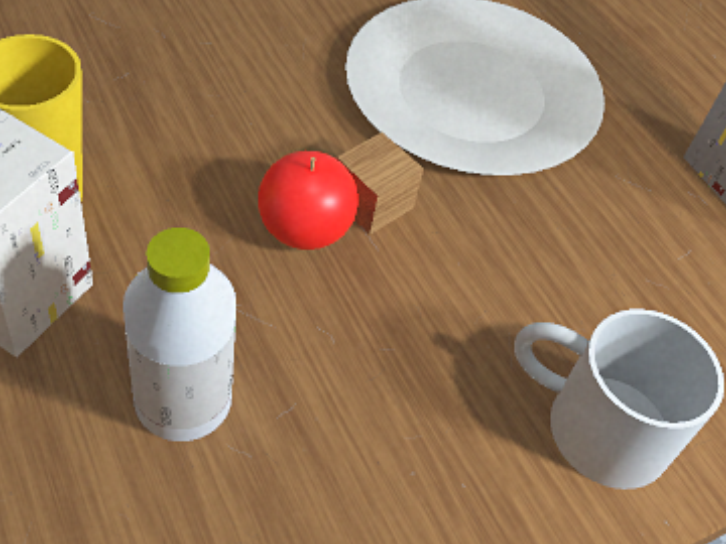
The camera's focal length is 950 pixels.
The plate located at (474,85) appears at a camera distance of 0.755 meters.
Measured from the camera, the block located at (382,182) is 0.631 meters away.
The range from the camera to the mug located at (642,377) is 0.597 meters.
